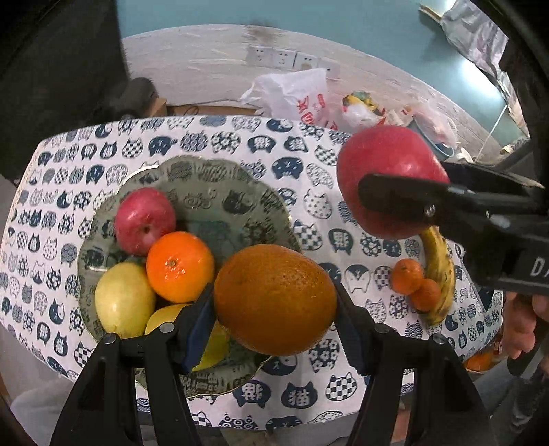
### Find the banana. Give the pixel, then the depth in inches. Format: JSON
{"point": [440, 274], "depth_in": 9.7}

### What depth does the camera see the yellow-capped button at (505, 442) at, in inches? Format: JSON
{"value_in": null}

### In this image, is the plate at (219, 185) over 20 inches away from the camera? Format: JSON
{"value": false}

### Camera distance of the small red apple at (144, 219), in inches? Format: JSON
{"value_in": 6.9}

